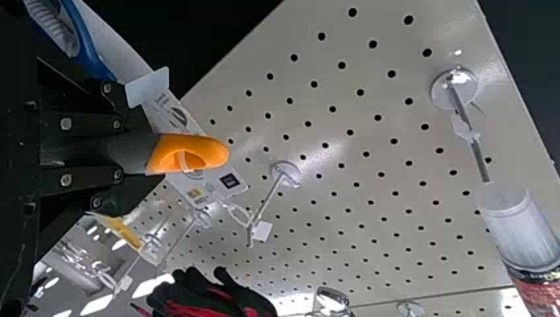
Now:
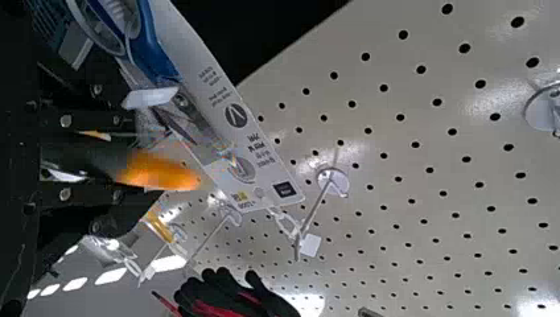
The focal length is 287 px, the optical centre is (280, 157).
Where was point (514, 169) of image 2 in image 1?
[433, 146]
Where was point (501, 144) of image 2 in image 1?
[418, 125]
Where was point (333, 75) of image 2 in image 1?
[269, 76]
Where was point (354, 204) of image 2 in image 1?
[308, 193]
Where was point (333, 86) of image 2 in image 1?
[271, 86]
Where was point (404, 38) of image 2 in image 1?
[323, 39]
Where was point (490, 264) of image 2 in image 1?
[433, 235]
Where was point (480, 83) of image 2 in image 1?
[391, 73]
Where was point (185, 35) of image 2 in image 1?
[122, 49]
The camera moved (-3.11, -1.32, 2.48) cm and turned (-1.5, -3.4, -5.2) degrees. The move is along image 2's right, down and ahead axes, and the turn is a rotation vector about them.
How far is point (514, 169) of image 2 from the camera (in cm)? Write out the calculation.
In image 1: (433, 146)
Lens distortion: small
Without the rotation = (433, 146) rotated by (1.5, 3.4, 5.2) degrees = (456, 153)
Shift in x = 456 - 514 = -58 px
Pixels from centre = 456 - 280 = 176 px
Depth = (focal length * move right - pixels from centre * move ahead) / shift = (287 * (-3.11) - 176 * 2.48) / (-58) = (-892.57 - 436.48) / (-58) = -1329.05 / (-58) = 22.9 cm
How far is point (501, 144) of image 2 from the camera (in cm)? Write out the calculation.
In image 1: (418, 125)
Lens distortion: small
Without the rotation = (418, 125) rotated by (1.5, 3.4, 5.2) degrees = (443, 130)
Shift in x = 443 - 501 = -58 px
Pixels from centre = 443 - 280 = 163 px
Depth = (focal length * move right - pixels from centre * move ahead) / shift = (287 * (-3.11) - 163 * 2.48) / (-58) = (-892.57 - 404.24) / (-58) = -1296.81 / (-58) = 22.4 cm
